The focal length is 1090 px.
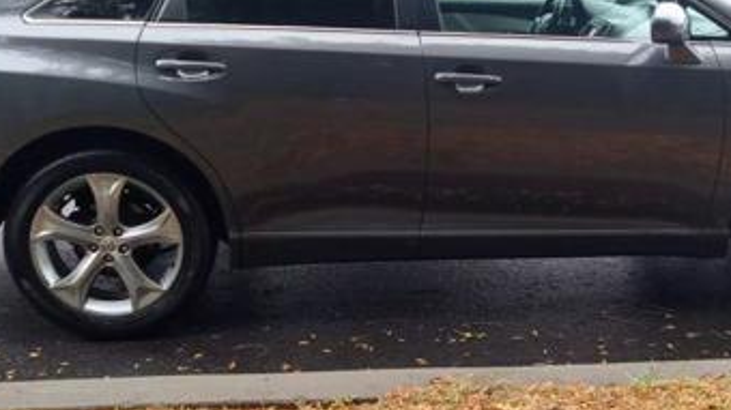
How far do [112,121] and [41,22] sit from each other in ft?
1.59

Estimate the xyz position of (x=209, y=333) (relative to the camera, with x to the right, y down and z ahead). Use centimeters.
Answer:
(-64, 53, 456)

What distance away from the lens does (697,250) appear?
4.53 m

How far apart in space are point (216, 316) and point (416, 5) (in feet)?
5.22

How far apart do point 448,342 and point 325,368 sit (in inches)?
21.2

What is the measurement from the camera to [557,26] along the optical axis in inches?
187

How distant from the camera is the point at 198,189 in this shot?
440cm

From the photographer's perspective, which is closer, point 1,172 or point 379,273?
point 1,172

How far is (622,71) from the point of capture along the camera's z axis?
14.2 ft

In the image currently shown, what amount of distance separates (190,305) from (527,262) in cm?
172

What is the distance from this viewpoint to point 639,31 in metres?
4.43

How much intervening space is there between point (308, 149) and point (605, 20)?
1.39 metres

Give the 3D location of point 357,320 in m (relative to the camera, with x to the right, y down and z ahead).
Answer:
(-0.03, 0.50, 4.70)

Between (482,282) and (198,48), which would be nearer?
(198,48)

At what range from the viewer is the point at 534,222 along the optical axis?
4457 mm

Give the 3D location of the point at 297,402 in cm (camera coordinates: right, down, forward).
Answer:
(-22, 65, 366)

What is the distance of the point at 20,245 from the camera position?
14.1 feet

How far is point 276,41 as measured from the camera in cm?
422

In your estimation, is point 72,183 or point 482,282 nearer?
point 72,183

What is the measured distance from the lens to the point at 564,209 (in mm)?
4453

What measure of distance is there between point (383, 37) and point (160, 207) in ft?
3.63
